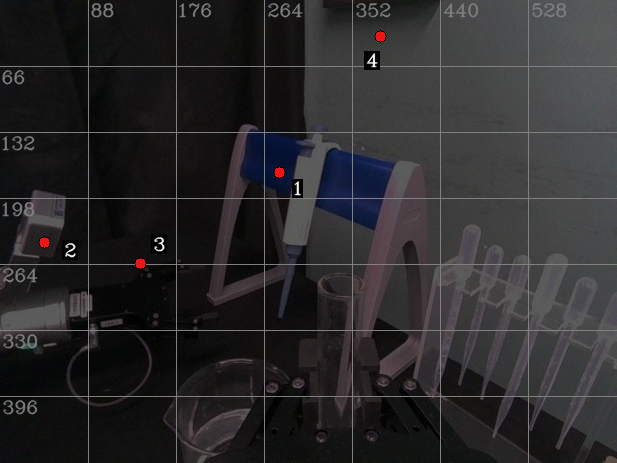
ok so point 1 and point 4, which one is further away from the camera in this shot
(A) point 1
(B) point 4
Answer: (B)
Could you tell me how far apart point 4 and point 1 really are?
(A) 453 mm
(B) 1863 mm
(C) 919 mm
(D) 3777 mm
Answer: (A)
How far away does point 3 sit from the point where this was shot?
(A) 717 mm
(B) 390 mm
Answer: (A)
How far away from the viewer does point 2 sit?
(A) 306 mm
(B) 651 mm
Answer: (A)
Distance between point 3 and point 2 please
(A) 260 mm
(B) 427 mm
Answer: (B)
